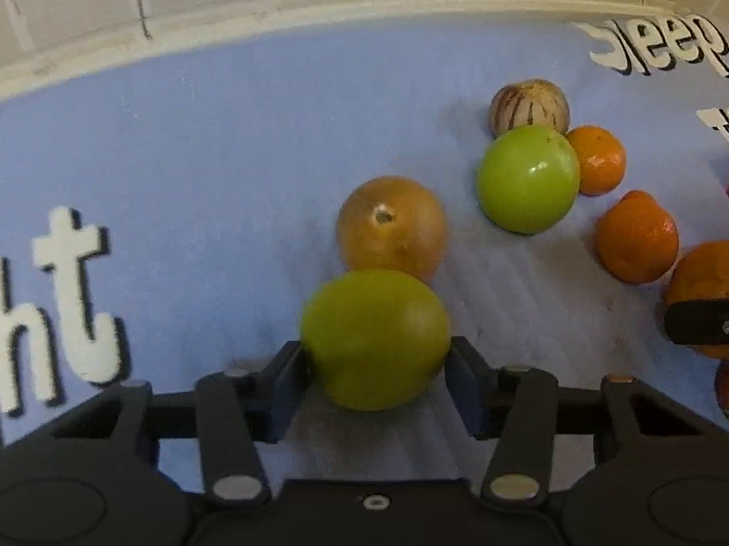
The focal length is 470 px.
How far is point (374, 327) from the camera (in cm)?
13.1
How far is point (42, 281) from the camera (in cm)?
16.9
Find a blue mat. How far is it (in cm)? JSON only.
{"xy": [195, 149], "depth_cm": 21.7}
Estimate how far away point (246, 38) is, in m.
0.264
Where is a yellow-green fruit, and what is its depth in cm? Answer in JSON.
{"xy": [376, 339], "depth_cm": 13.0}
